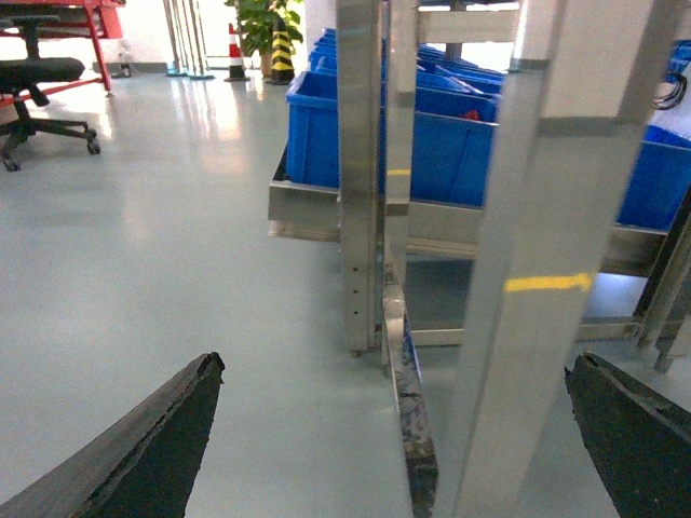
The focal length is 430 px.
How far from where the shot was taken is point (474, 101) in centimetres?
105.5

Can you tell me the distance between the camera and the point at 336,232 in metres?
0.825

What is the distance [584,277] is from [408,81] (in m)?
0.508

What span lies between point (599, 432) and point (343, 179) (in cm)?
66.0

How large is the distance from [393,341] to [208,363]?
612 mm

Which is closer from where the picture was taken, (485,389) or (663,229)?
(485,389)

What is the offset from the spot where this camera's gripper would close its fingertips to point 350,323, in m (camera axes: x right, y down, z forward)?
(-0.011, 0.088, 0.770)

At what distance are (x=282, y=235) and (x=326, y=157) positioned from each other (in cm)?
17.4

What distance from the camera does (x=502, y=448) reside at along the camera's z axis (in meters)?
0.221

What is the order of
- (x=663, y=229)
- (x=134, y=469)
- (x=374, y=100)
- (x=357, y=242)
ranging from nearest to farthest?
(x=134, y=469) → (x=374, y=100) → (x=357, y=242) → (x=663, y=229)

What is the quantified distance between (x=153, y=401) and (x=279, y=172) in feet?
2.647

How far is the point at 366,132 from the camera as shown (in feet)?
2.220

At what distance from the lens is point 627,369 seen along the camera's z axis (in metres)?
0.919

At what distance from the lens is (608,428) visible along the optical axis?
8.6cm

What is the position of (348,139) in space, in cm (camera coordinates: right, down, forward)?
(-0.5, -20.4, 68.4)

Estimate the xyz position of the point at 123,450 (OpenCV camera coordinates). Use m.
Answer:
(-0.037, 0.030, 0.071)

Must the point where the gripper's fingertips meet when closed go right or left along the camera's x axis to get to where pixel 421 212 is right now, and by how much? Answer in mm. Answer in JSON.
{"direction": "right", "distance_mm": 124}

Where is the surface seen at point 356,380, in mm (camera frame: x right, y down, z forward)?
(11, 226, 872)

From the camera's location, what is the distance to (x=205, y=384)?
0.094 meters

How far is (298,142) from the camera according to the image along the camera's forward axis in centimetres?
79.3

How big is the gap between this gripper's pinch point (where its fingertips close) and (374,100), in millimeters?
620

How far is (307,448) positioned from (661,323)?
74.6 cm

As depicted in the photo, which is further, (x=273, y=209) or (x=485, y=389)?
(x=273, y=209)

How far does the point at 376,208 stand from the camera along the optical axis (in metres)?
0.746

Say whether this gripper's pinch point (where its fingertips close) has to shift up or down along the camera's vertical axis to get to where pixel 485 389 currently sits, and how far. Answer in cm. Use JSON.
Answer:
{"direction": "down", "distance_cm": 3.7}

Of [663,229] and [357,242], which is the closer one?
[357,242]

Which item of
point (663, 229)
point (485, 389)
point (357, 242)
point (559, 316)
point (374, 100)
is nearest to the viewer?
point (559, 316)
